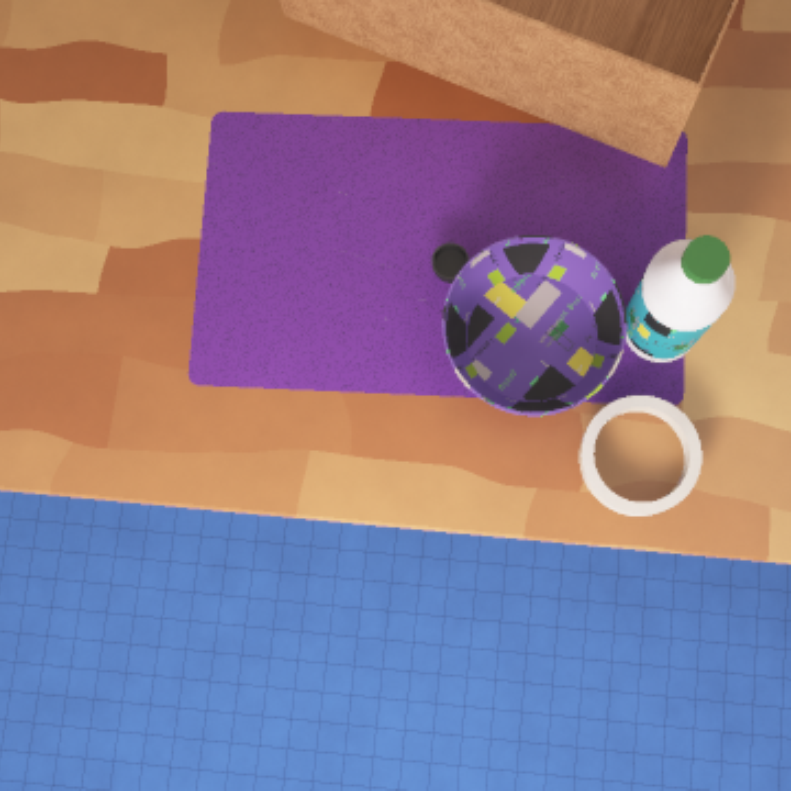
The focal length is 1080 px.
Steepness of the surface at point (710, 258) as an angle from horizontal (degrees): 0 degrees
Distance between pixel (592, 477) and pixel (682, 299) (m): 0.179m
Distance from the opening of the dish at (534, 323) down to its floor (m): 0.049m
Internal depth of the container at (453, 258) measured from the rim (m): 0.013m
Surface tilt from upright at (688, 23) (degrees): 90 degrees
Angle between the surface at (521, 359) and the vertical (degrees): 90 degrees
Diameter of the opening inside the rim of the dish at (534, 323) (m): 0.140m
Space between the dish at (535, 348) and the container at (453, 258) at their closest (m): 0.012m
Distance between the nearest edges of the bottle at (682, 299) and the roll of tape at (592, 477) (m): 0.034m
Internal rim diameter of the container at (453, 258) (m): 0.028m
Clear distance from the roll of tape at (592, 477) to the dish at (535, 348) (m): 0.016m
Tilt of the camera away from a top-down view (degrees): 11 degrees
